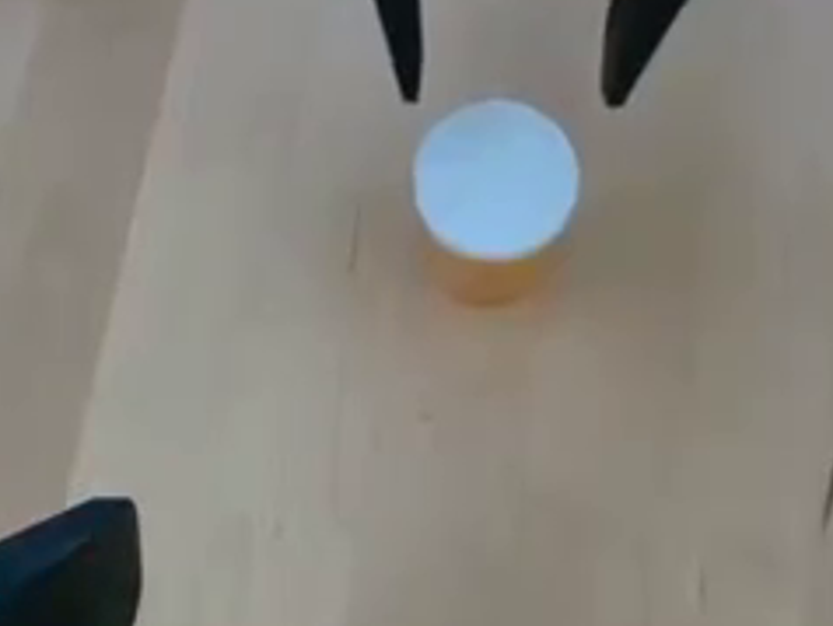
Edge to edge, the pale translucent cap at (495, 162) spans 2 in.
